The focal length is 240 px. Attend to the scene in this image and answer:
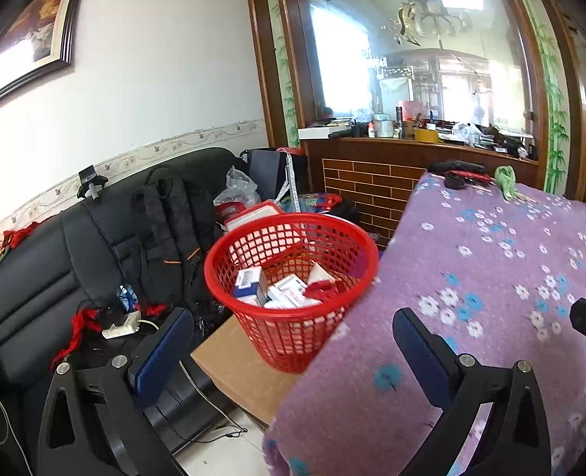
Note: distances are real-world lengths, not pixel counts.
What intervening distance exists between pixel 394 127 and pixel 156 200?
3.487 ft

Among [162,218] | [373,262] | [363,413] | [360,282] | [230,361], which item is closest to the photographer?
[363,413]

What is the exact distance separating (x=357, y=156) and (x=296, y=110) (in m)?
0.46

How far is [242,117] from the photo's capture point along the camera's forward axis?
145.4cm

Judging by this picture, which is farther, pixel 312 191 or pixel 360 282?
pixel 312 191

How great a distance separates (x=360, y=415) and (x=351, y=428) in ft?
0.04

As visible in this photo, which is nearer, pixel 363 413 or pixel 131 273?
pixel 363 413

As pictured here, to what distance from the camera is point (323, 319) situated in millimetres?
222

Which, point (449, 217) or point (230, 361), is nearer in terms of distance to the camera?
point (230, 361)

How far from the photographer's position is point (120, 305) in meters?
0.71

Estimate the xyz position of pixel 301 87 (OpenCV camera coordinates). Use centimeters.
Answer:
(4.4, -83.2, 111.2)

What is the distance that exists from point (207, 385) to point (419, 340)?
2.116ft

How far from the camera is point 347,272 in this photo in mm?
331

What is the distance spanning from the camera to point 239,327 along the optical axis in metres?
0.40

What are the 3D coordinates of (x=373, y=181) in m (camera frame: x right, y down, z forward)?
(0.379, -0.268, 1.050)

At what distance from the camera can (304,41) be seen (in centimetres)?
103.2

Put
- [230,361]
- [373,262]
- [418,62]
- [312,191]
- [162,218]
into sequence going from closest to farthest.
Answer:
[373,262] → [230,361] → [162,218] → [418,62] → [312,191]

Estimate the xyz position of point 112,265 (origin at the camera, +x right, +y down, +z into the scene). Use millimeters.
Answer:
(-717, 108, 733)

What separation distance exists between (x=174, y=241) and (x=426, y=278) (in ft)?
2.41

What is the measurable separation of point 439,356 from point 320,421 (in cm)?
11.4

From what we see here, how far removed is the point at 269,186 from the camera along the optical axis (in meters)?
1.14

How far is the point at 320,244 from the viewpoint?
0.37m

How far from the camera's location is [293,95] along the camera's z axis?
1161 millimetres
